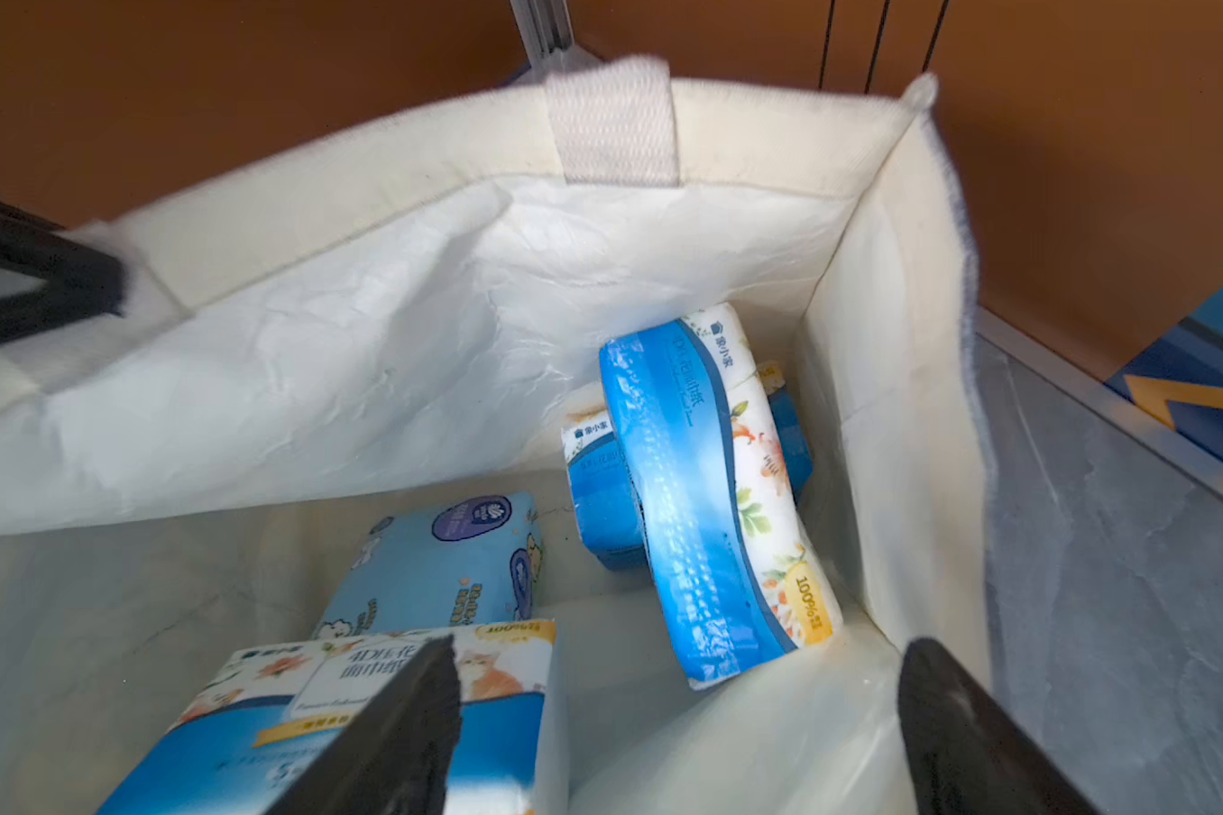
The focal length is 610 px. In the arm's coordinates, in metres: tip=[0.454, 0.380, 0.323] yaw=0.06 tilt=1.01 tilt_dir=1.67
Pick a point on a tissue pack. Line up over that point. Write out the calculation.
Tissue pack: pixel (749, 605)
Spot straight below the gripper: (709, 703)
Gap right in the image ~ 0.016 m
Gap up in the image ~ 0.030 m
Image right, in the arm's axes = (cos(yaw), sin(yaw)) = (cos(0.06), sin(0.06)) = (0.998, 0.060)
Image up, in the arm's axes = (-sin(yaw), cos(yaw)) = (-0.060, 0.998)
Move = gap right * image right + gap up * image up = 0.016 * (0.998, 0.060) + 0.030 * (-0.060, 0.998) = (0.014, 0.031) m
New position = tip + move = (0.454, 0.380) + (0.014, 0.031) = (0.468, 0.411) m
Length of the move = sqrt(0.014**2 + 0.031**2) = 0.034 m
Lined up before moving (within 0.02 m)? 0.034 >= 0.02, so no
